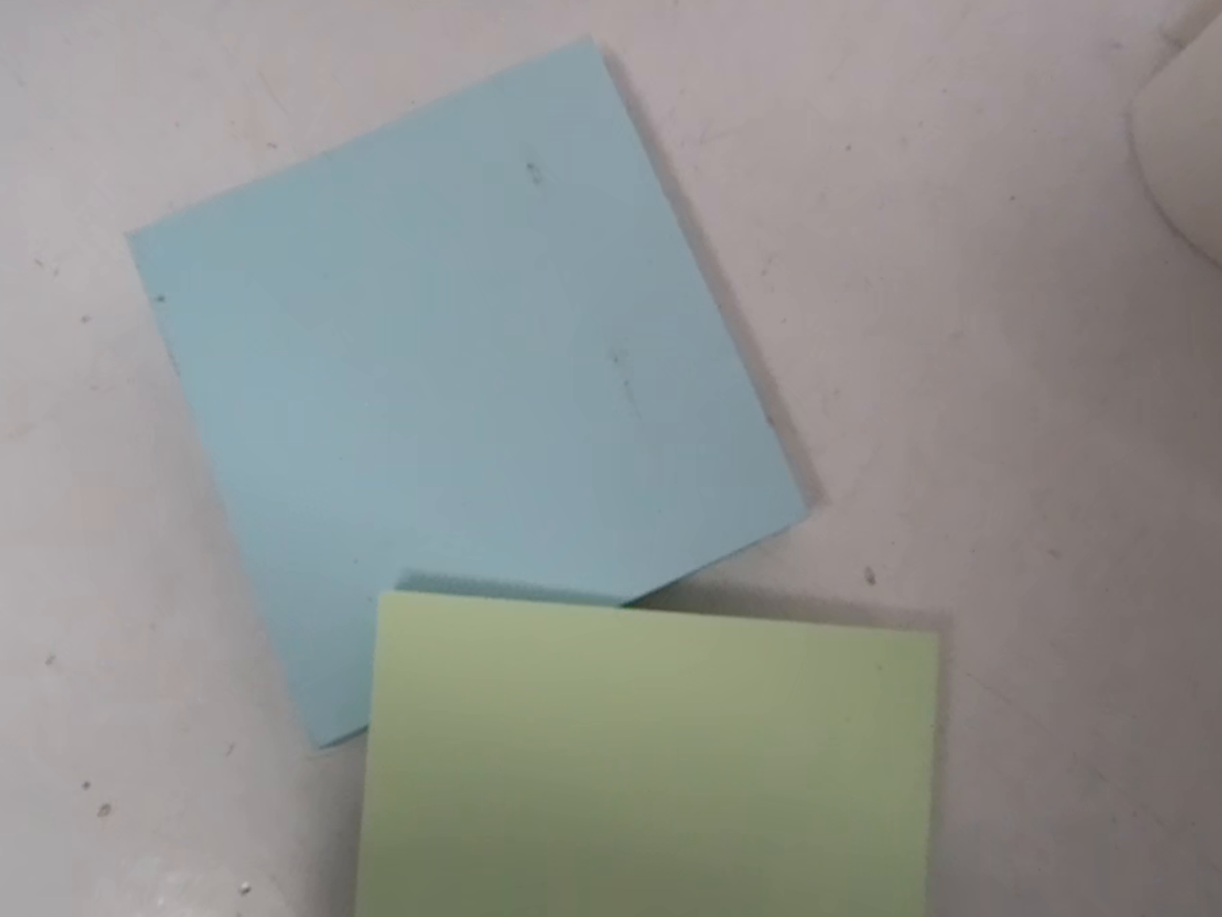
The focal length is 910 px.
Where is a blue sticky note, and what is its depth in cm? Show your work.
Position in the image: (477, 409)
Opposite edges: (220, 493), (705, 279)
Apparent span = sqrt((705 - 220)^2 + (493 - 279)^2) = 530 px
True span: about 7.5 cm
Distance from the camera = focal length * true span / apparent span = 910 * 7.5 / 530 = 12.9 cm
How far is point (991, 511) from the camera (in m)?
0.134
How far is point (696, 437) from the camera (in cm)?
12.9
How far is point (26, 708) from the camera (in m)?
0.132
